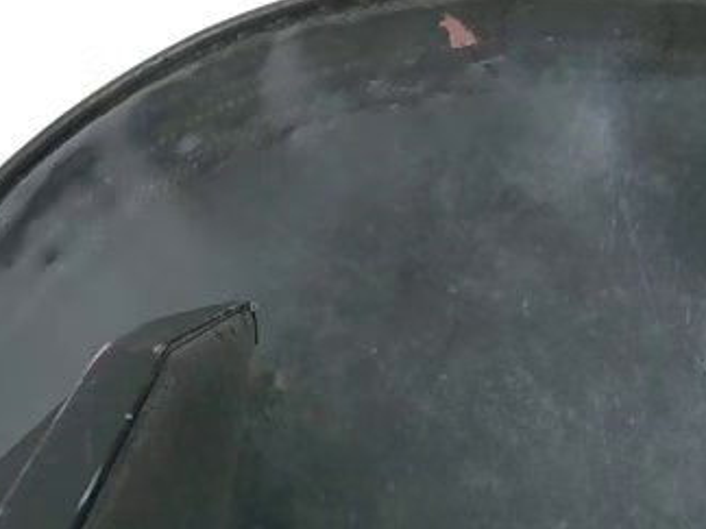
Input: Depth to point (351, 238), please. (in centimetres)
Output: 12.1
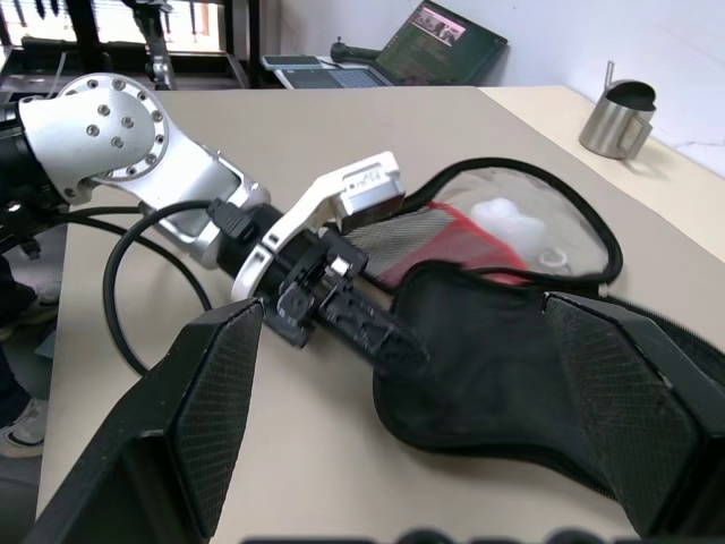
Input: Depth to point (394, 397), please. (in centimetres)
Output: 27.4
